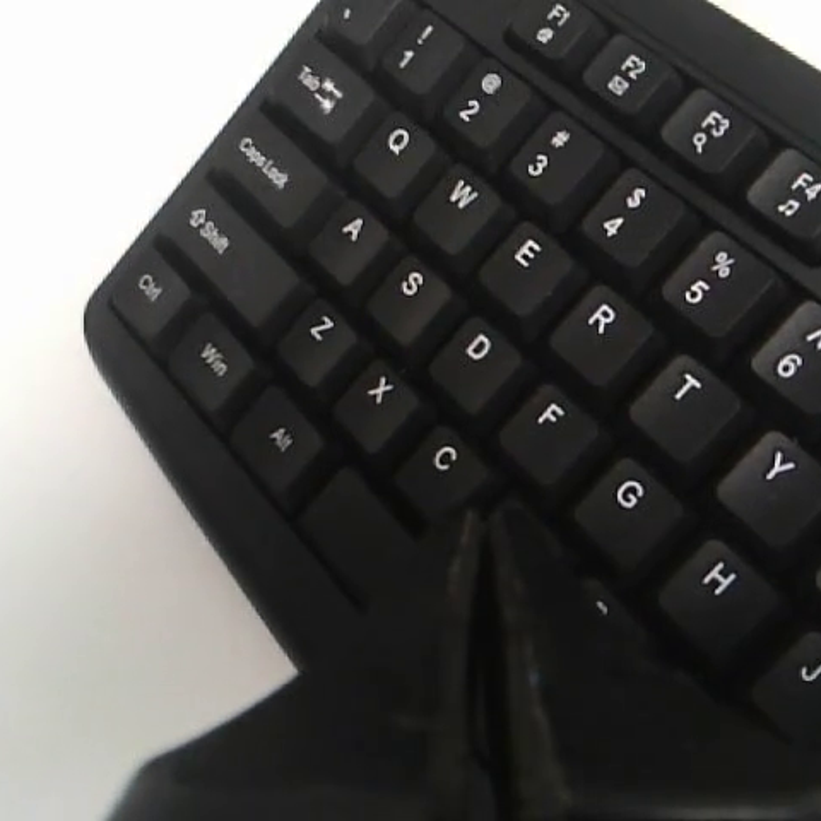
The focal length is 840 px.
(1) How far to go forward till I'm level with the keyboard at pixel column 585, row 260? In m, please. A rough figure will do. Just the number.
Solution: 0.05
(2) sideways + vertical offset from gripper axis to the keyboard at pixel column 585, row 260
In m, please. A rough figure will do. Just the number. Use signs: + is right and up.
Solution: 0.02, 0.04
